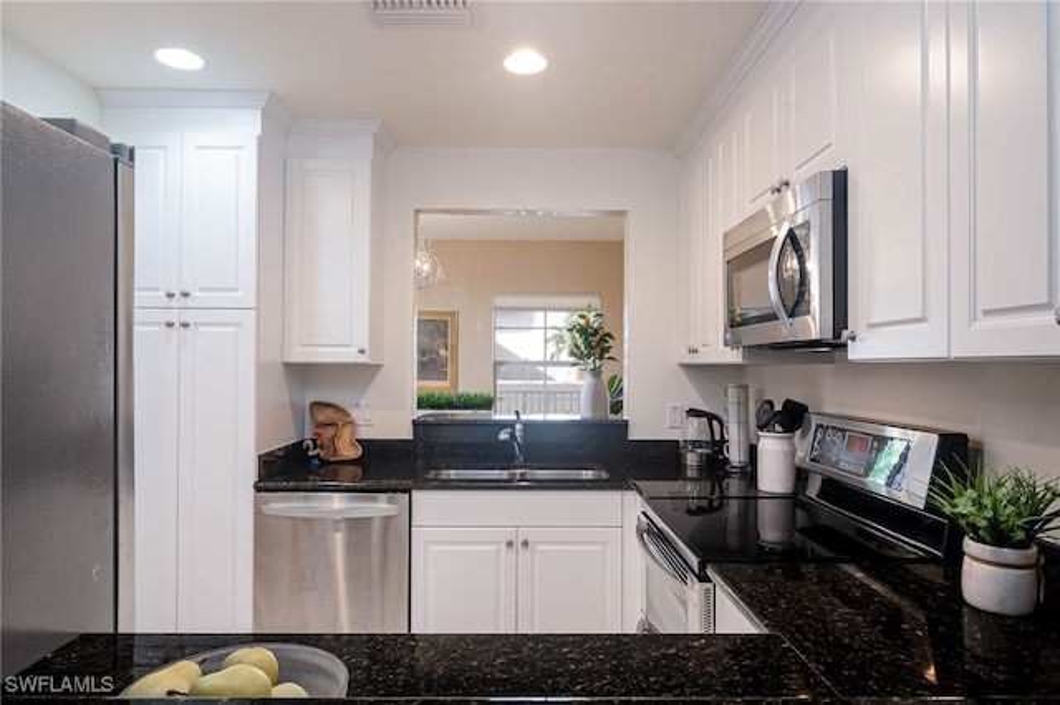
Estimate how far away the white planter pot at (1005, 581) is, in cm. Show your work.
Endpoints: (959, 578), (1041, 578)
True size ≈ 14.7 cm
Size in pixels = 1041 − 959 = 82 px
Focal length ≈ 610 px
Depth = focal length × true size / size in pixels = 610 × 14.7 / 82 = 109.4 cm
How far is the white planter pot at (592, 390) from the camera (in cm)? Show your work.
Endpoints: (593, 368), (593, 419)
True size ≈ 26.4 cm
Size in pixels = 419 − 368 = 51 px
Depth = focal length × true size / size in pixels = 610 × 26.4 / 51 = 315.8 cm
